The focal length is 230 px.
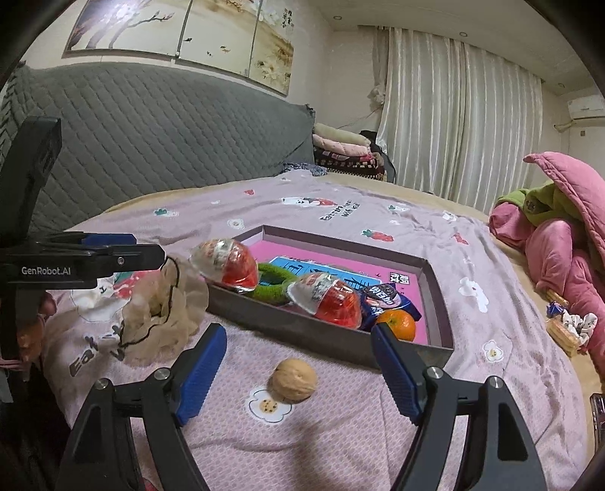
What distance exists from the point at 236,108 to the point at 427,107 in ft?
7.541

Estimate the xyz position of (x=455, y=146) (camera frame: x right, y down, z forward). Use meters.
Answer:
(1.766, -1.346, 1.953)

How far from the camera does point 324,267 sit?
0.350 m

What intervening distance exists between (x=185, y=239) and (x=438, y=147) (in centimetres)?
279.3

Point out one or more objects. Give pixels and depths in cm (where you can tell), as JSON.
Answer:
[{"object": "green scrunchie", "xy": [275, 283]}, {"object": "walnut", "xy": [293, 379], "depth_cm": 15.3}, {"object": "tangerine", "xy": [397, 324], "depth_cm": 17.9}, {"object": "box", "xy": [434, 298], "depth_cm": 25.7}, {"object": "blue snack packet", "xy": [382, 298], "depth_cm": 23.0}, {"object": "grey padded headboard", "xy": [151, 150], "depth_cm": 63.0}]

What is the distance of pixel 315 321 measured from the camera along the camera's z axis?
0.611 ft

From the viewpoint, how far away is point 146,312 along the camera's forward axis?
17.8cm

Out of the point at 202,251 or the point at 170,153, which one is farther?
the point at 170,153

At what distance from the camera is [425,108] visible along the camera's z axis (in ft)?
6.407

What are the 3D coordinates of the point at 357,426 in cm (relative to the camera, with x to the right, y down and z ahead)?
(4.2, 11.8, 13.5)

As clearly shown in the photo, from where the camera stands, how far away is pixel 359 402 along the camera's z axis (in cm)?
15.3

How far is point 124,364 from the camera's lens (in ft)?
0.481

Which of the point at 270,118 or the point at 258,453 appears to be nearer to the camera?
the point at 258,453

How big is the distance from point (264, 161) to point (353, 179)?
0.602m

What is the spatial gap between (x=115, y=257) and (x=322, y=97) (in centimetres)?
294.5

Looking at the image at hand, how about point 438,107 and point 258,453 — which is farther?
point 438,107

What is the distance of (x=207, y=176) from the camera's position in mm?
912

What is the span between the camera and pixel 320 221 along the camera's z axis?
57.2 centimetres
